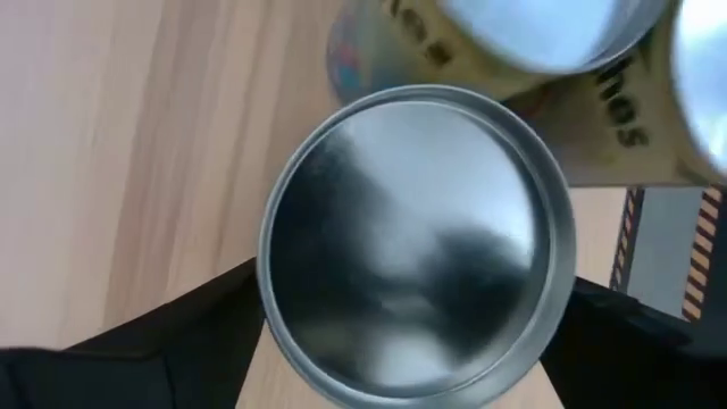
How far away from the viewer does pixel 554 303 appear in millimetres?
82

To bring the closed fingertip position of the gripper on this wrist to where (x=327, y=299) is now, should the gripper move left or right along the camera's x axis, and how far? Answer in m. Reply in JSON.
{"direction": "left", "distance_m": 0.018}

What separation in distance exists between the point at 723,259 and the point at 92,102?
196.7cm

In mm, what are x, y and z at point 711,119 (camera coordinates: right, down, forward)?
(85, -21, 89)

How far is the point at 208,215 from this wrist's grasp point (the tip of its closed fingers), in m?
0.13

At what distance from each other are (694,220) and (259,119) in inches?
68.60

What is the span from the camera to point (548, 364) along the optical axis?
90 mm

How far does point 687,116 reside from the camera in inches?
3.45

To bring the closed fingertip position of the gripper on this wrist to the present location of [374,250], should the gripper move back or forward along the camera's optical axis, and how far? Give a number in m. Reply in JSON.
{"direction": "back", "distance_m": 0.028}

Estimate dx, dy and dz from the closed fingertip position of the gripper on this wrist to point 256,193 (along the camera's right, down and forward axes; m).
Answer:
(-0.069, -0.026, 0.095)

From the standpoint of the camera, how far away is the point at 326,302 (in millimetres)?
80

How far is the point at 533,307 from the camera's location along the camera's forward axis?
3.27 inches

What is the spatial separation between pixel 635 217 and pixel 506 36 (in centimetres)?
154.5

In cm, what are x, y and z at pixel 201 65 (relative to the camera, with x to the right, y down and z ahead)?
(-8.4, -7.5, 19.3)

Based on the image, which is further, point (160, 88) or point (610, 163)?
point (160, 88)

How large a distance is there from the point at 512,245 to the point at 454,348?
27mm

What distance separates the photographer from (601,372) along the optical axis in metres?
0.07

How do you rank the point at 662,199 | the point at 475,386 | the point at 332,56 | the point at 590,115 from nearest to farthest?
the point at 475,386
the point at 590,115
the point at 332,56
the point at 662,199

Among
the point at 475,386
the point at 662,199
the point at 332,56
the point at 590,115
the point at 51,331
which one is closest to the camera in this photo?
the point at 475,386

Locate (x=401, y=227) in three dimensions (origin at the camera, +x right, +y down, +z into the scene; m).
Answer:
(0.009, 0.005, 0.082)

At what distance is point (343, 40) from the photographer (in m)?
0.15

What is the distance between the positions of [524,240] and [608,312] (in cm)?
2.1

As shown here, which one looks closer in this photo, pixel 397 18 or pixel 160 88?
pixel 397 18

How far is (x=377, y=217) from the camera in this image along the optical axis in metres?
0.08

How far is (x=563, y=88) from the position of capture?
0.11m

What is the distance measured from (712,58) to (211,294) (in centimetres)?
12.8

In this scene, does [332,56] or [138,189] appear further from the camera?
[138,189]
